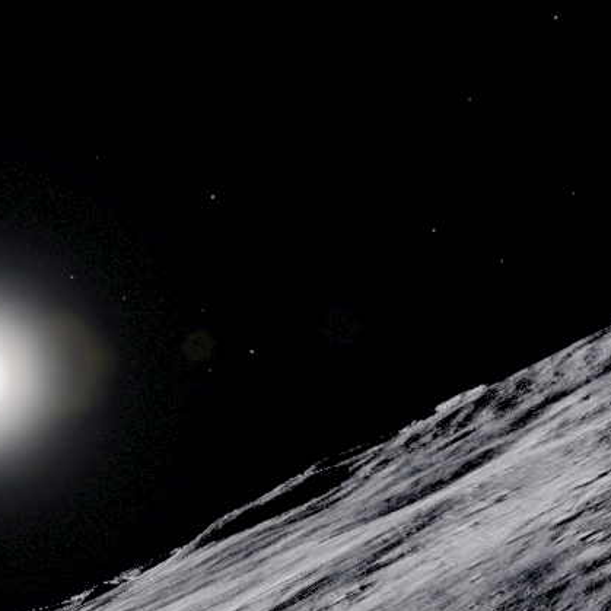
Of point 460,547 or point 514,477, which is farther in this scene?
point 514,477

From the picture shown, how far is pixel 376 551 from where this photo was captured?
2575cm

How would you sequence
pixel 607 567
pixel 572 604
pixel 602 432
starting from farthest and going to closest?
1. pixel 602 432
2. pixel 607 567
3. pixel 572 604

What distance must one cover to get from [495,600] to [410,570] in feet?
23.0

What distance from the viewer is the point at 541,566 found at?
1310 centimetres

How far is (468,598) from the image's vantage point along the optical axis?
1309 cm

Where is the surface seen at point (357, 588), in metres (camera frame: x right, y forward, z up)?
(2.15, 19.56, -12.33)

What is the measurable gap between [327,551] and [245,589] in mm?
7054

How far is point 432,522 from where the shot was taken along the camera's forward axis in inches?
1063

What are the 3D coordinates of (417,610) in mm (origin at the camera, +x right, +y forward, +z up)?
(3314, 13888, -9333)

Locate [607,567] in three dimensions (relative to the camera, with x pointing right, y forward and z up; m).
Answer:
(7.02, 11.36, -6.29)

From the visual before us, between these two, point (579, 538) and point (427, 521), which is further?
point (427, 521)

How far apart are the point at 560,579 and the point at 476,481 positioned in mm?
28309

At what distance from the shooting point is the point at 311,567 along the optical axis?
30.7 metres

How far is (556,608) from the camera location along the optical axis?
1046 cm

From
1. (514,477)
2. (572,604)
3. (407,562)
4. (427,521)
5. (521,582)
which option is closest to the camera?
(572,604)

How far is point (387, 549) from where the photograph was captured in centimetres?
2527

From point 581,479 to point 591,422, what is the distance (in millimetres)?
70159

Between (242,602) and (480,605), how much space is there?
2269 centimetres

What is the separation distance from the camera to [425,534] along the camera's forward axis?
24536 millimetres

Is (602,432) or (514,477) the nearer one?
(514,477)

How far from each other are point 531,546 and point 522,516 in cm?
427

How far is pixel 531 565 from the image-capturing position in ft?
44.4
